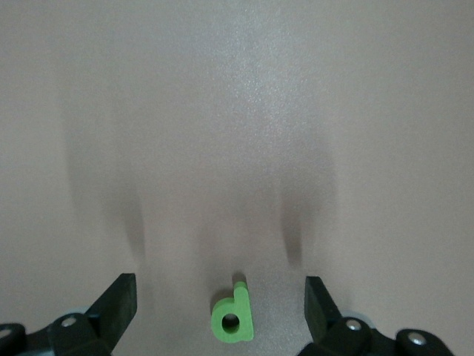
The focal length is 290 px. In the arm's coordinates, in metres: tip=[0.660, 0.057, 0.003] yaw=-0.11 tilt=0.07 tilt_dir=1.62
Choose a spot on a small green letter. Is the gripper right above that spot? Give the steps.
Small green letter: pixel (231, 329)
Spot straight below the gripper: (222, 283)
Offset right in the picture ~ 0.005 m
Offset up in the picture ~ -0.028 m
Picture right, in the arm's axes = (cos(yaw), sin(yaw)) = (cos(-0.11), sin(-0.11)) = (0.994, -0.110)
Picture up, in the arm's axes = (-sin(yaw), cos(yaw)) = (0.110, 0.994)
Move = offset right * picture right + offset up * picture up = 0.005 * (0.994, -0.110) + (-0.028) * (0.110, 0.994) = (0.002, -0.028) m
Target = tip + move = (0.660, 0.057) + (0.002, -0.028) = (0.662, 0.029) m
Distance to move = sqrt(0.002**2 + (-0.028)**2) = 0.028 m
Lined up (within 0.02 m)? 0.028 >= 0.02, so no
